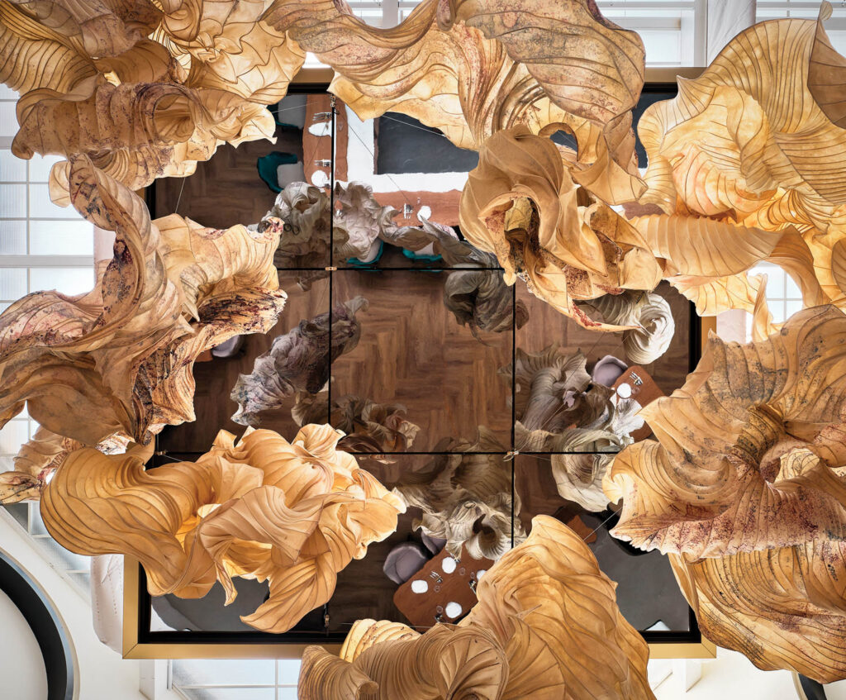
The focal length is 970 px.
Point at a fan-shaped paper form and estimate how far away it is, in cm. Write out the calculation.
Position in the image: (230, 516)
Edges: (41, 509), (394, 524)
Apparent size = sqrt((394 - 41)^2 + (524 - 509)^2) = 353 px
Actual size ≈ 146.3 cm
Distance = focal length * actual size / apparent size = 970 * 146.3 / 353 = 402.0 cm
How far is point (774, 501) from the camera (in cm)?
378.5
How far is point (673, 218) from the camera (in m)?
4.08
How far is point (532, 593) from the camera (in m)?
4.18
